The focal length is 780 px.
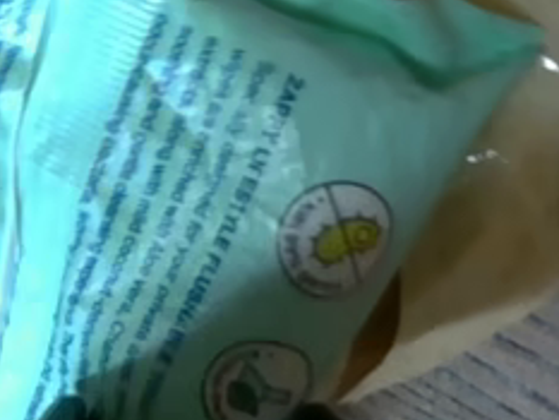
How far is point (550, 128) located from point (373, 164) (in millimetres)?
29

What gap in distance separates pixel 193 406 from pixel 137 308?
0.042 ft

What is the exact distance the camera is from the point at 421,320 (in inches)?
4.45

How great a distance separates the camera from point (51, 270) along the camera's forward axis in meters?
0.089

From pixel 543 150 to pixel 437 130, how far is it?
0.022 metres

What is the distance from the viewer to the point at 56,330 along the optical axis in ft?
0.296

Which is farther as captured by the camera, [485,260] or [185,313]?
[485,260]

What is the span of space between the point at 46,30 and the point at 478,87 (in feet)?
0.160

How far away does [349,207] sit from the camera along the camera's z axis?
0.272 ft

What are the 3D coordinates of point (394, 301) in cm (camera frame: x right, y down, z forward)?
(1.6, 1.2, 11.0)

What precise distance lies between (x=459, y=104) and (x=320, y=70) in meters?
0.016

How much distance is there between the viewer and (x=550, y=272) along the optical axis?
10.8 cm

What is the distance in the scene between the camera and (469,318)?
0.113 meters

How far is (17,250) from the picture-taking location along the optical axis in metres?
0.090

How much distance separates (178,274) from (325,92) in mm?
25

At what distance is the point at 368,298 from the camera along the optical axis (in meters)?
0.088

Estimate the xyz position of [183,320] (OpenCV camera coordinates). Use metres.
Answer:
(-0.011, 0.012, 0.086)

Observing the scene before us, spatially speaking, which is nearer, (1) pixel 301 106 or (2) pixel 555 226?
(1) pixel 301 106

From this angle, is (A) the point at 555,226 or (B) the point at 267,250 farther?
(A) the point at 555,226

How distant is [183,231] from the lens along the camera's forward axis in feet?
0.276

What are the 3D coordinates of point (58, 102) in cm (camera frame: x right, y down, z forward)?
(-2.5, -1.2, 8.6)
